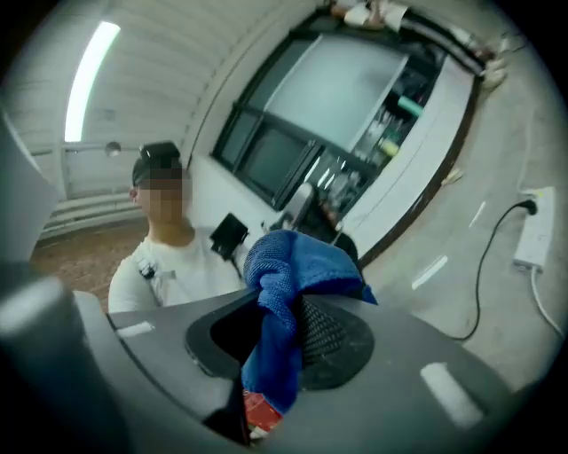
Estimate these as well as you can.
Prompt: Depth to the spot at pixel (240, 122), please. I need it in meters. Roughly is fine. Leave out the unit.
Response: 1.68

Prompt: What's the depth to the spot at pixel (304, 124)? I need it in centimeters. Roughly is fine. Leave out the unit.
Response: 126

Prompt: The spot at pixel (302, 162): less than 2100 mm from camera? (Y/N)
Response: Y

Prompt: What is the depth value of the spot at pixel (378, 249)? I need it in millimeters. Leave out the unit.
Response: 862

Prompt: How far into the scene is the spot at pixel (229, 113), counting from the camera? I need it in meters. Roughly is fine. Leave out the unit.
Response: 1.60

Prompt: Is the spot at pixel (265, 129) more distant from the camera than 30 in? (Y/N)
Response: Y

